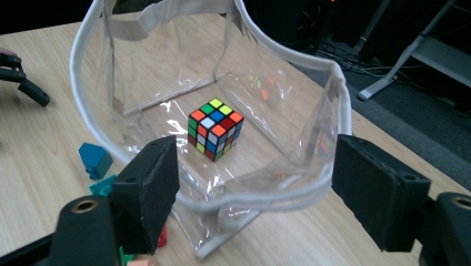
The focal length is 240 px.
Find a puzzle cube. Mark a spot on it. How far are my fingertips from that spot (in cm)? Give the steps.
Where the fingertips would meet: pixel (254, 147), depth ≈ 11.2 cm
Puzzle cube: pixel (214, 121), depth ≈ 32.6 cm
Ahead = object depth - fingertip depth = 32.6 - 11.2 = 21.4 cm
Right of the fingertips ≈ -3.6 cm
Down from the fingertips ≈ -2.2 cm
Straight-line distance = √(ahead² + right² + down²) = √(21.4² + (-3.6)² + (-2.2)²) = 21.8 cm
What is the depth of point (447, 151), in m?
1.438
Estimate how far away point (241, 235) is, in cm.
29.5
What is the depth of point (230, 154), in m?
0.366
